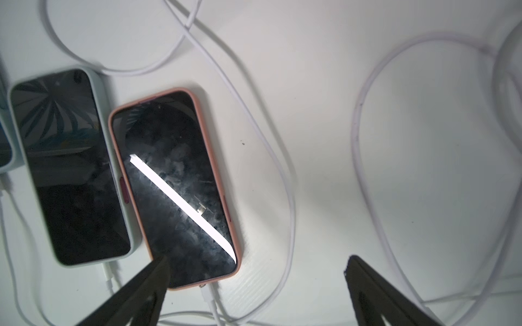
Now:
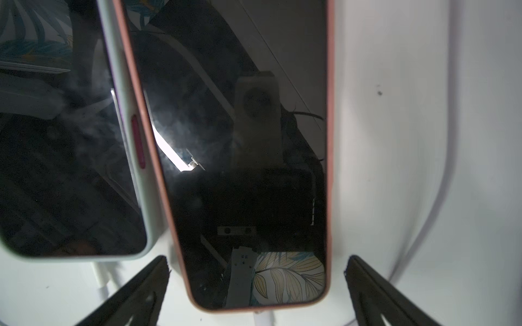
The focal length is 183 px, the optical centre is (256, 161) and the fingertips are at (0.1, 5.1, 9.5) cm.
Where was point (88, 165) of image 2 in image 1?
[100, 206]
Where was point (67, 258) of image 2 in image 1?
[88, 262]
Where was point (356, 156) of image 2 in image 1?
[241, 179]
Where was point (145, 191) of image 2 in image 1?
[128, 215]
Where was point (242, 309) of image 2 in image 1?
[191, 284]
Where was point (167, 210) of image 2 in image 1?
[140, 226]
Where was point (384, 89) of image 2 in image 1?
[244, 141]
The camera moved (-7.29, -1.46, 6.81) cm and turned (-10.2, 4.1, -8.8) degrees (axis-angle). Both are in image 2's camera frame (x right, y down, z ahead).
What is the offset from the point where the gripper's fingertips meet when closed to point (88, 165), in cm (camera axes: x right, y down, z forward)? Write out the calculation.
Match in image 1: (100, 206)
Lens distortion: small, but non-square pixels can throw off triangulation
Depth ≈ 7.6 cm
Right of the camera = (x - centre x) × depth / focal length = (88 - 256) × 7.6 / 183 = -7.0 cm
Down from the camera = (y - centre y) × depth / focal length = (165 - 161) × 7.6 / 183 = 0.2 cm
From the fingertips = (right, down, depth) - fingertips = (-7.0, 0.2, 7.6) - (0.1, 5.1, 9.5) = (-7.1, -4.9, -1.9) cm
Between the fingers? no
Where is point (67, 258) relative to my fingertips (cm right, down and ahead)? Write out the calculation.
Match in image 1: (88, 262)
Lens distortion: small, but non-square pixels can throw off triangulation
Depth ≈ 8.7 cm
Right of the camera ≈ -9.0 cm
Down from the camera ≈ 4.3 cm
From the fingertips = (right, down, depth) - fingertips = (-9.0, 4.3, 8.7) - (0.1, 5.1, 9.5) = (-9.1, -0.8, -0.8) cm
Between the fingers? no
